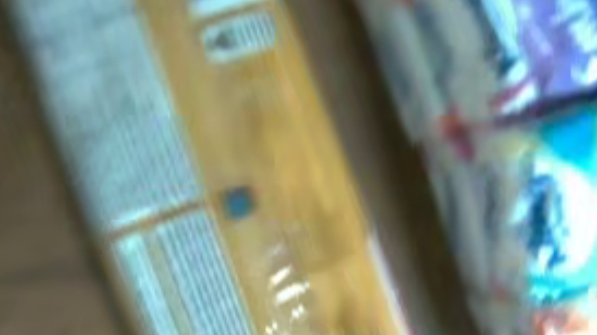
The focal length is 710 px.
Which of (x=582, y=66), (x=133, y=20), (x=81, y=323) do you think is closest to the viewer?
(x=582, y=66)

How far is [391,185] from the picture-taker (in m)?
0.256

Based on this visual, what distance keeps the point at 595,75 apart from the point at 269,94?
3.70 inches

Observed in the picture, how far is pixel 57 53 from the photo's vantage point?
0.215 meters

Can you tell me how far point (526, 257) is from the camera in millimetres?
199

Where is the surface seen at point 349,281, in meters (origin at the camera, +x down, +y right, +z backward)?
(0.037, 0.016, -0.227)

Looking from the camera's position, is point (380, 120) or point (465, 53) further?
point (380, 120)

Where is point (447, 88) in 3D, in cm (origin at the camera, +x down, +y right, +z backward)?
(-2.4, 4.5, -22.0)

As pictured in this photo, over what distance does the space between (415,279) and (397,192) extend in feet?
0.106

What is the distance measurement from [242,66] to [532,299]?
0.110 m

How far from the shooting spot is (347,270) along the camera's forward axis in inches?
8.96

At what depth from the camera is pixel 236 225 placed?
0.219 meters

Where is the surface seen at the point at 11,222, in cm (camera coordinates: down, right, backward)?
(2.0, -10.0, -24.2)

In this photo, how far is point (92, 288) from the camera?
9.61 inches

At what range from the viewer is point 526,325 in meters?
0.203

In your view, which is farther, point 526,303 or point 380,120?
point 380,120

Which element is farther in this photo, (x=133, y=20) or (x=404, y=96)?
(x=404, y=96)

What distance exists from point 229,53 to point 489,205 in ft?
0.301

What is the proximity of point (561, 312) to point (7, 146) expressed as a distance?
0.186 meters

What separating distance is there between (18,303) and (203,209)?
81 millimetres

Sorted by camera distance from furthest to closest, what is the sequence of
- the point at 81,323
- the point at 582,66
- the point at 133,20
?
the point at 81,323
the point at 133,20
the point at 582,66

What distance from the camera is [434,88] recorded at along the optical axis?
226 millimetres

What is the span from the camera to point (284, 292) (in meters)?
0.220
